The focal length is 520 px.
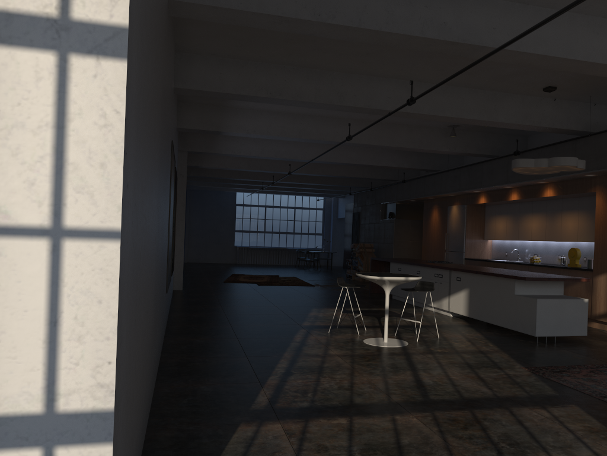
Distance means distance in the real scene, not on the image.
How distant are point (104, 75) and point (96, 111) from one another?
0.42 ft

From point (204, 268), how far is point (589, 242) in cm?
1515

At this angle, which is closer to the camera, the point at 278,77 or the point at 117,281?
the point at 117,281

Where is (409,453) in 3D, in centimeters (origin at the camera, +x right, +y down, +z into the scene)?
(57, 144, 352)

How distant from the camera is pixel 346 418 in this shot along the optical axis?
4.16 meters

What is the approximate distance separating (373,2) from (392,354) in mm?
4047

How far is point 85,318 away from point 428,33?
4.57 meters

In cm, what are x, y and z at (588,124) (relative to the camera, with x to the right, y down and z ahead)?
(461, -201, 922)

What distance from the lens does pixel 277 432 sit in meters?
3.82

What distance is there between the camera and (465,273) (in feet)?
31.6

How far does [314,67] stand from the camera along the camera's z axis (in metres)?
7.87

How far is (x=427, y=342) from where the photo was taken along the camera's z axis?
7.43 meters

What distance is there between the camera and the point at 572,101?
30.0 feet

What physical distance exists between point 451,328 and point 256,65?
205 inches

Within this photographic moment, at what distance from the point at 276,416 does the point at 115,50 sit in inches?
123

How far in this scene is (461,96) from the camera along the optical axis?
28.1ft

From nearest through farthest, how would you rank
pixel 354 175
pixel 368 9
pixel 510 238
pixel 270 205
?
pixel 368 9 → pixel 510 238 → pixel 354 175 → pixel 270 205

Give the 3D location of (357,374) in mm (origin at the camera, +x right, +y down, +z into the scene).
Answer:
(332, 1423, 5549)

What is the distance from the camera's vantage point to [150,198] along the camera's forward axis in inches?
131

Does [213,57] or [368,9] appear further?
[213,57]

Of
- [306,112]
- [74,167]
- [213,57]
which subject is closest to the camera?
[74,167]

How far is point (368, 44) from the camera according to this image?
686 cm

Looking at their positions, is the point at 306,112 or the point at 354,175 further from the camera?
the point at 354,175
